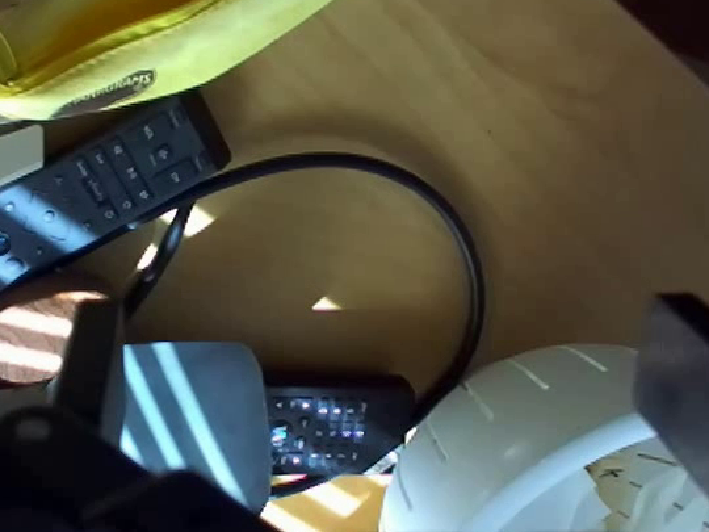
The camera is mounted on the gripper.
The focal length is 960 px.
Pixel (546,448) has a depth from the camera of 15.8 in.
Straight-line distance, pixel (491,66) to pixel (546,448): 7.6 in.
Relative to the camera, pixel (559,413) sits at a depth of 17.0 in.
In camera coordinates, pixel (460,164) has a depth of 20.0 in.
